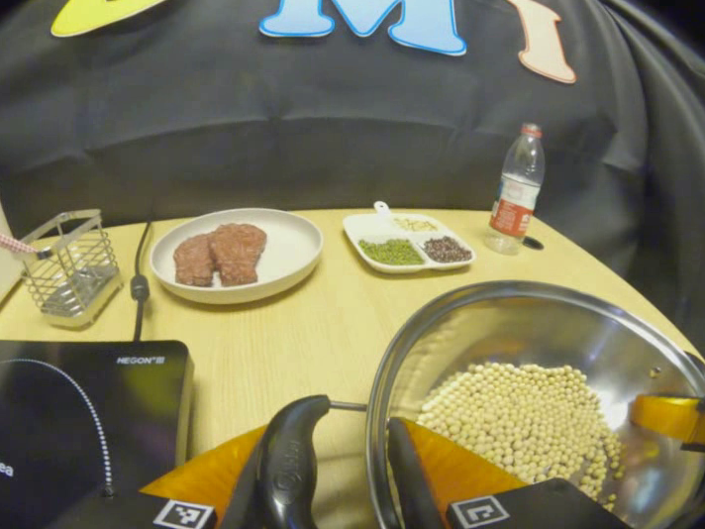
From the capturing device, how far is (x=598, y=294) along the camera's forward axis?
1.238 ft

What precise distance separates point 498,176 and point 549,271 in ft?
0.89

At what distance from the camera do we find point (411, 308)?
12.93 inches

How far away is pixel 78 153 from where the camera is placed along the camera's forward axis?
34.7 cm

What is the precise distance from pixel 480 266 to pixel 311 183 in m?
0.31

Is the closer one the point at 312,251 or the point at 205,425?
the point at 205,425

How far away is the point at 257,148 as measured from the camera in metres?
0.46

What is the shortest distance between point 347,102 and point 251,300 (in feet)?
1.24

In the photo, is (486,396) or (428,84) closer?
(486,396)

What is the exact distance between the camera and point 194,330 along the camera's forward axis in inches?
10.77

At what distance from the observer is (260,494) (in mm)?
76

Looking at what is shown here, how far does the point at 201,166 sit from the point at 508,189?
47.0cm

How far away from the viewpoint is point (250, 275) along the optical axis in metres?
0.33

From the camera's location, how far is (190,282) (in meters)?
0.32

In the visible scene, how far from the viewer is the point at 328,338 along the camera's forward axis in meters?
0.28

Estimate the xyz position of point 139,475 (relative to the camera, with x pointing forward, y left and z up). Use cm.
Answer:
(9.7, 10.6, -11.9)

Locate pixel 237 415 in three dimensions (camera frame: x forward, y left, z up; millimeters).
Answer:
(198, 84, -126)

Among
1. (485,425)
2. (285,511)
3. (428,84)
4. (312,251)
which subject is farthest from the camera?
(428,84)

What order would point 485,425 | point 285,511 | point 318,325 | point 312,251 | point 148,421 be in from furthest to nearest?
point 312,251 → point 318,325 → point 485,425 → point 148,421 → point 285,511

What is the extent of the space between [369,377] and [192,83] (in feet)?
1.65

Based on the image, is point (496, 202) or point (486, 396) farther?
point (496, 202)

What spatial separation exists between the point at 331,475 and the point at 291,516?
112 mm

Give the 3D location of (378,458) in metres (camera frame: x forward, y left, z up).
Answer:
(0.105, -0.012, -0.088)
